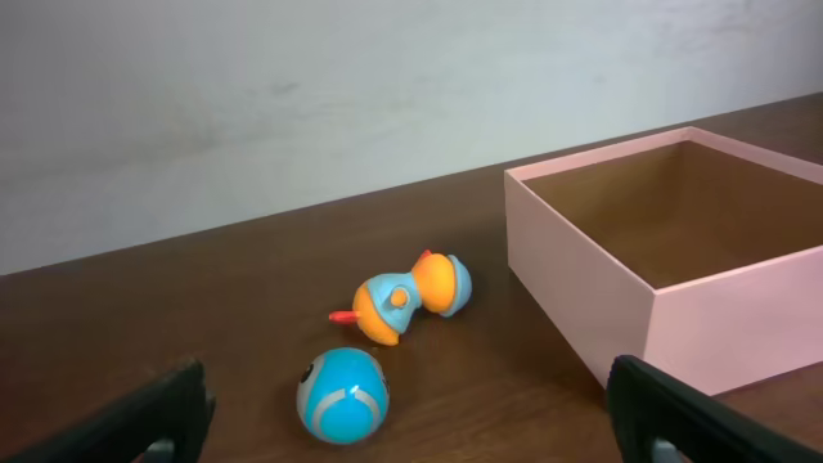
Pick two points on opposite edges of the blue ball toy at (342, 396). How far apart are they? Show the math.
Physical size ≈ 5.8 cm
Opposite edges: (296, 396), (388, 396)
Apparent size = 388 - 296 = 92 px
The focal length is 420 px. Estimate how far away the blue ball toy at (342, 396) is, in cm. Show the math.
Distance = focal length × physical size / apparent size = 420 × 5.8 / 92 = 26.5 cm
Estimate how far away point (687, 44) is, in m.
0.619
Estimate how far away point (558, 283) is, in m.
0.316
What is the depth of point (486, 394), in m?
0.294
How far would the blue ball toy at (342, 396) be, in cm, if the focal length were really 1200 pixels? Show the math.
Distance = focal length × physical size / apparent size = 1200 × 5.8 / 92 = 75.7 cm
